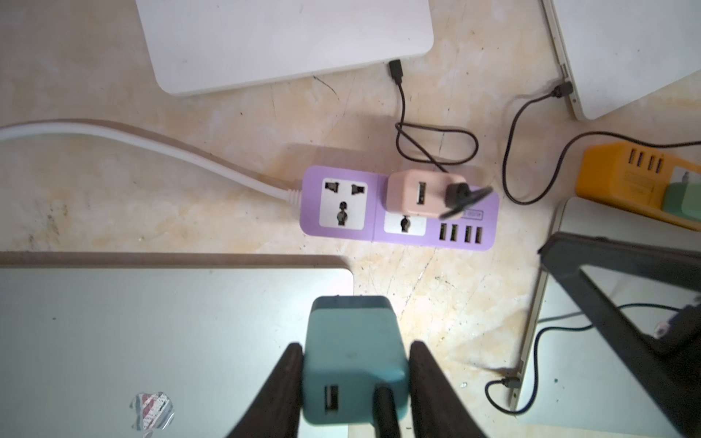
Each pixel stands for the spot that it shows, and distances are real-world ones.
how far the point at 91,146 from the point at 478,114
It's about 0.312 m.
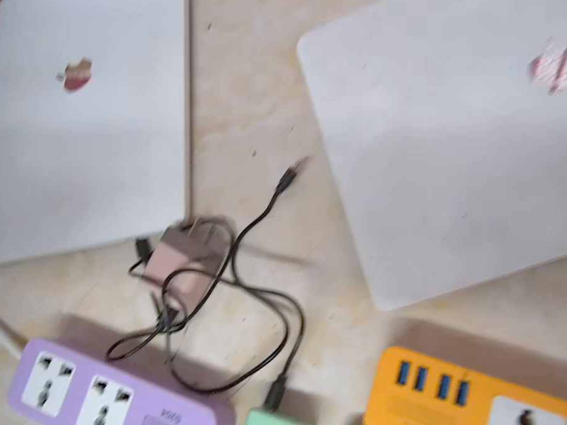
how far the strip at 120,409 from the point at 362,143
It's about 0.233 m.
